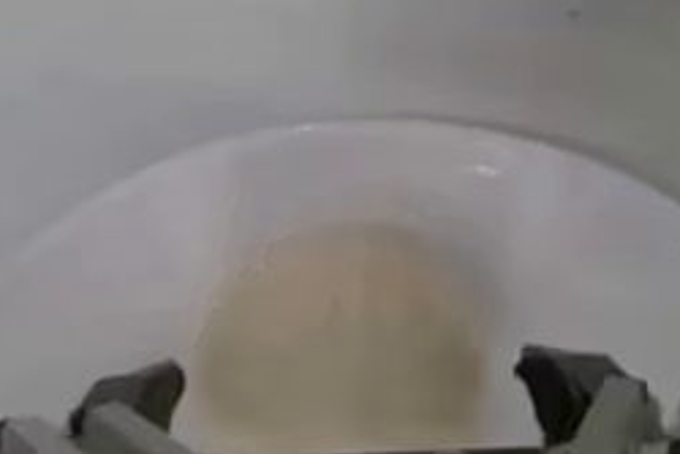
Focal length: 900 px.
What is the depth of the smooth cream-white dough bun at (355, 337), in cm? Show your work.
Real size ≈ 8.0 cm
Opposite edges: (199, 342), (479, 334)
Size in the image = √((479 - 199)² + (342 - 334)²) = 280 px
Depth = focal length × real size / size in the image = 900 × 8.0 / 280 = 25.7 cm
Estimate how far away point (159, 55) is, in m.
0.278
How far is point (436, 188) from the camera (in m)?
0.254
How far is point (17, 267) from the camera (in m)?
0.248
